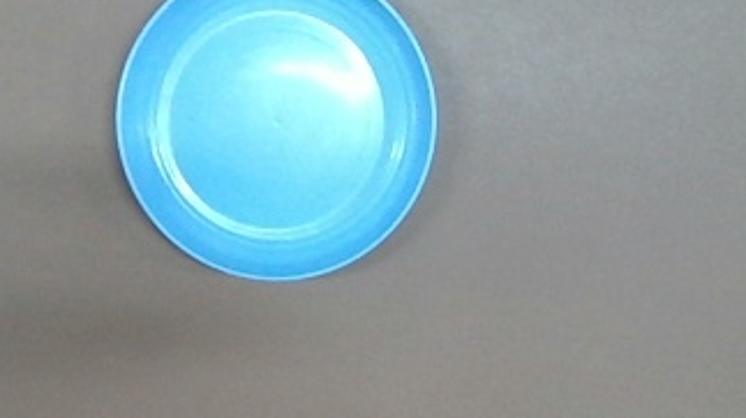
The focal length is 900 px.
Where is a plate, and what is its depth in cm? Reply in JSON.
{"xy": [278, 93], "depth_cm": 56.5}
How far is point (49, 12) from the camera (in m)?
0.56
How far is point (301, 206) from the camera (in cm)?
57.9
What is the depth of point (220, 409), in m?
0.61
